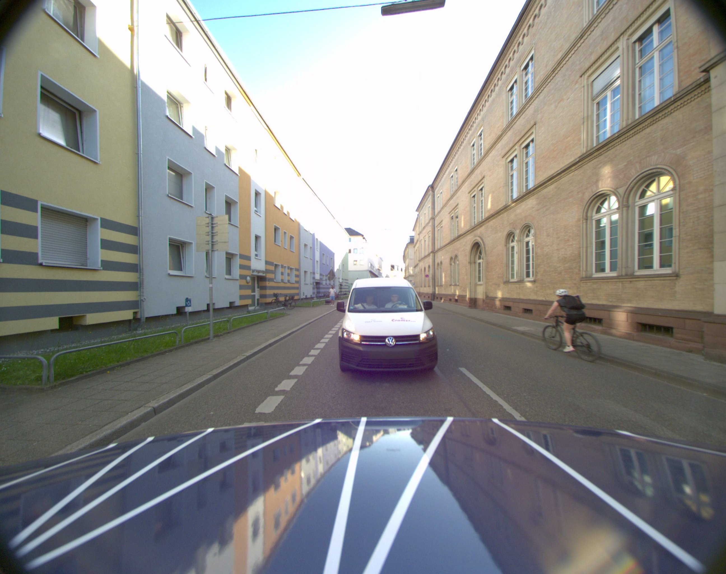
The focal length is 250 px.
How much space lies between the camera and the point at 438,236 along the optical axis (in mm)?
29906

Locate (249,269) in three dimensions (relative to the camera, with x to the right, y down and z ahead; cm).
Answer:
(-657, -119, 1456)

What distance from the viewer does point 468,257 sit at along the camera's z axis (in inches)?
774

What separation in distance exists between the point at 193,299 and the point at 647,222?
49.6 feet

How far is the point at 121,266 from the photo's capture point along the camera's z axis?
7321mm

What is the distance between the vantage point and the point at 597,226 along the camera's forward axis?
8.46 metres

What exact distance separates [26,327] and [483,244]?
19.1 m

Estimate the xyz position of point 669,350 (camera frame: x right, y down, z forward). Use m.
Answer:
(7.21, 1.43, 6.03)

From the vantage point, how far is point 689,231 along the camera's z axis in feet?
18.8

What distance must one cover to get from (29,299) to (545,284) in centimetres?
1550

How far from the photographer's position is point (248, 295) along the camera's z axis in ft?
47.7

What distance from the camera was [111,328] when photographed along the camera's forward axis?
7181 mm

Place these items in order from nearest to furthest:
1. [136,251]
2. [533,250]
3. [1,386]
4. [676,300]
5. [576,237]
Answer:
[1,386] < [676,300] < [136,251] < [576,237] < [533,250]

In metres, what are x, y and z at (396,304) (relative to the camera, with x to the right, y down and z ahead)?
(0.74, 0.35, 5.94)

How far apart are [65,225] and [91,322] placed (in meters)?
2.42

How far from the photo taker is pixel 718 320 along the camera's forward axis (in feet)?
16.3

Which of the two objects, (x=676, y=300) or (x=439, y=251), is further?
(x=439, y=251)

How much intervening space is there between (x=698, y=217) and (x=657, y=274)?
5.24 feet

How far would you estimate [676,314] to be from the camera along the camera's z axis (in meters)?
6.00

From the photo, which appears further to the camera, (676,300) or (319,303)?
(319,303)

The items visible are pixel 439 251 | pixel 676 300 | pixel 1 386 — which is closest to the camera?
pixel 1 386

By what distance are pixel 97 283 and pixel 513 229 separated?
16320 mm

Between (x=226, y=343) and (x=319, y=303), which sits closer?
(x=226, y=343)
